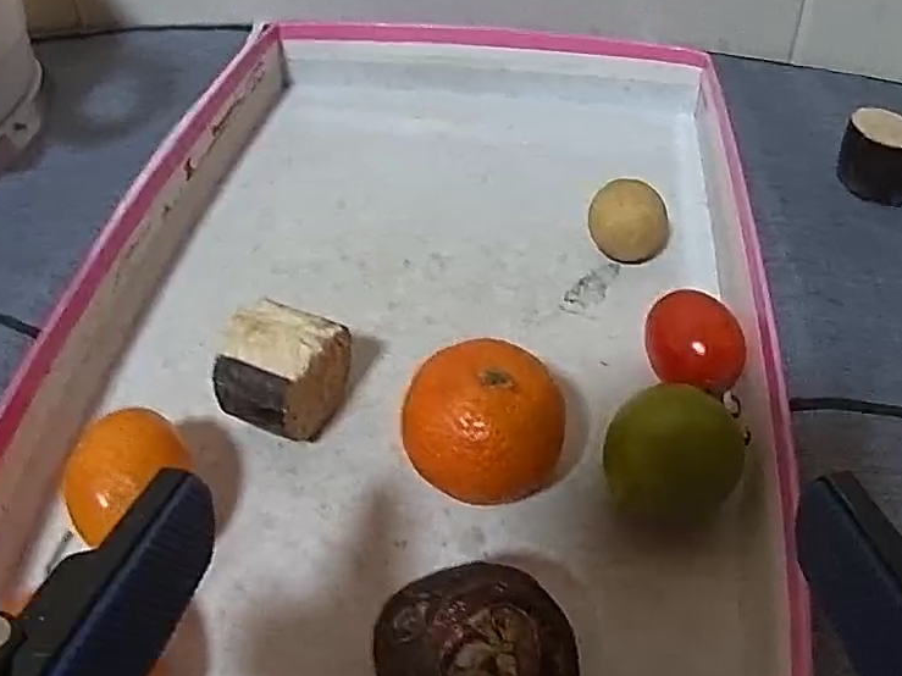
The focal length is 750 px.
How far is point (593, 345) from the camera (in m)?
0.216
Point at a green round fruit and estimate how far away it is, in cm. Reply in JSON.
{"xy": [676, 453], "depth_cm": 15.9}
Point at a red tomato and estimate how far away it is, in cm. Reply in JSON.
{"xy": [696, 343], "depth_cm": 19.1}
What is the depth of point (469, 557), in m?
0.167
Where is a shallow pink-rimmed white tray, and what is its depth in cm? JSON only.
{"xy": [398, 183], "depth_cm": 26.9}
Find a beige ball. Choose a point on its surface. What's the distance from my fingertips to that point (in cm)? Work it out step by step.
Where the fingertips would meet: at (502, 455), depth ≈ 13.1 cm
Beige ball: at (629, 227), depth ≈ 22.9 cm
Ahead = object depth - fingertip depth = 22.9 - 13.1 = 9.8 cm
Right of the fingertips ≈ 3.9 cm
Down from the fingertips ≈ -4.5 cm
Straight-line distance = sqrt(ahead^2 + right^2 + down^2) = sqrt(9.8^2 + 3.9^2 + (-4.5)^2) = 11.5 cm
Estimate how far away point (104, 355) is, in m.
0.200
